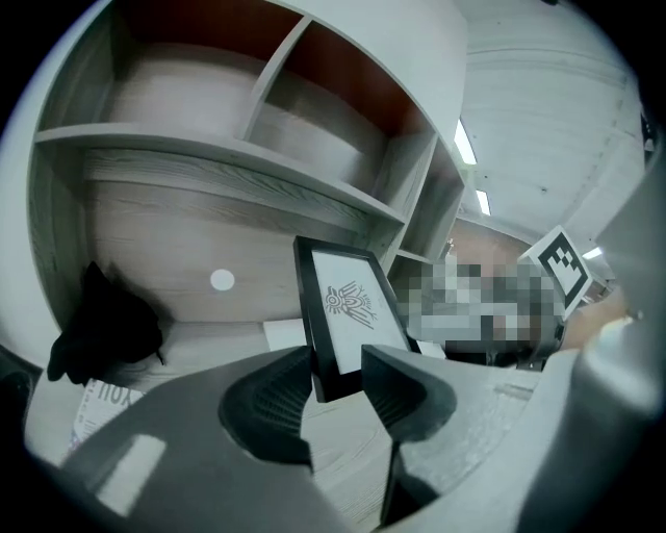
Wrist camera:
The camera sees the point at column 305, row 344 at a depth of 35 cm.
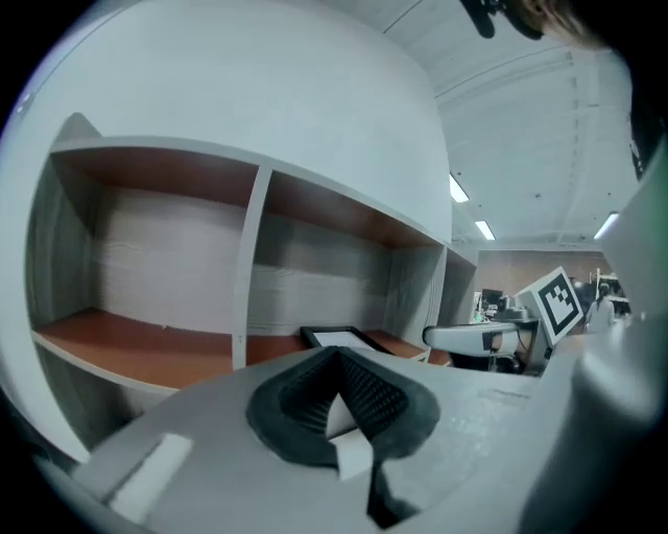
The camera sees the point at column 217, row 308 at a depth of 20 cm.
